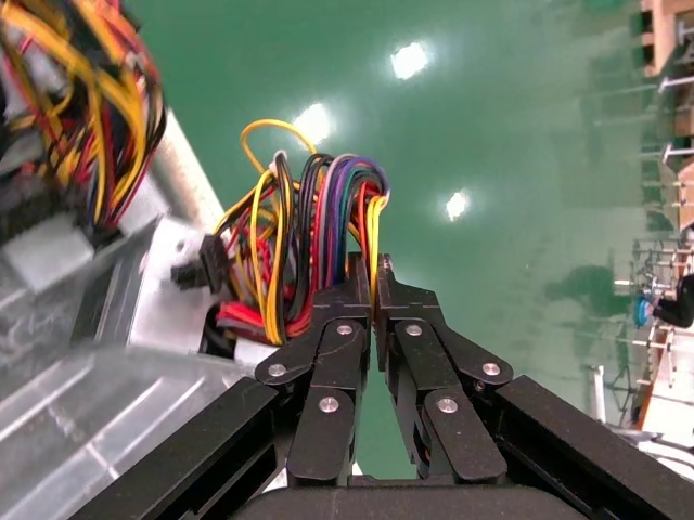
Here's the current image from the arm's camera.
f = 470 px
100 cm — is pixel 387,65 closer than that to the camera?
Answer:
No.
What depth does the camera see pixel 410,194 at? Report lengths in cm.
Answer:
Approximately 218 cm.
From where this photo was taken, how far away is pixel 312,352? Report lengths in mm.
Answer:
Approximately 110 mm.
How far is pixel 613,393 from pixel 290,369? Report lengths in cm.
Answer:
Approximately 495 cm.
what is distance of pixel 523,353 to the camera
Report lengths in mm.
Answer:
Approximately 3087 mm.
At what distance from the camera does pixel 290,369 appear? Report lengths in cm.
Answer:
Approximately 10 cm.
